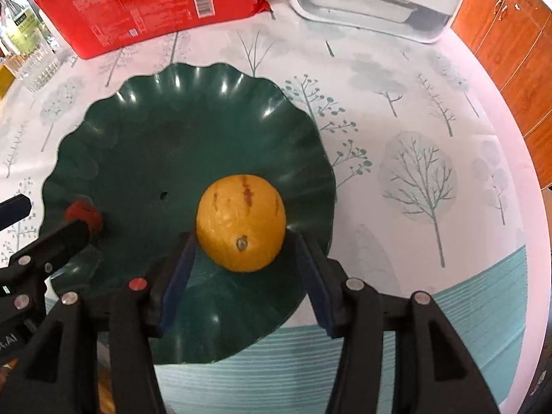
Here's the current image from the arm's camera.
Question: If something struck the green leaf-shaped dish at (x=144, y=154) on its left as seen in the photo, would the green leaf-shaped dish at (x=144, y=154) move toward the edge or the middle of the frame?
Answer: the middle

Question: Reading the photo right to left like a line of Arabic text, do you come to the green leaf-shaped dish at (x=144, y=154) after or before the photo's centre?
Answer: after

